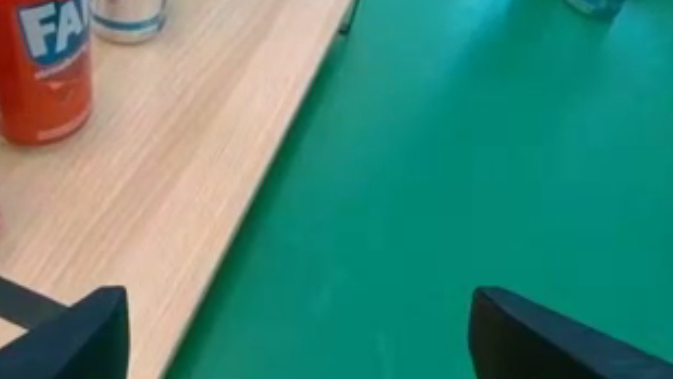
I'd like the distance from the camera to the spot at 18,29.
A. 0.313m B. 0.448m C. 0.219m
A.
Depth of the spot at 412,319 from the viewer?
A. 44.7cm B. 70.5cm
A.
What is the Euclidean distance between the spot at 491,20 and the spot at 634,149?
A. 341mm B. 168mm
B.
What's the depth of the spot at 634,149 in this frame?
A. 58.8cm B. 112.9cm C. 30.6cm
A.
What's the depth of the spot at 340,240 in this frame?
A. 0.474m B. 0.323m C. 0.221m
A.
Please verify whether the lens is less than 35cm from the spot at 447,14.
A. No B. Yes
A.
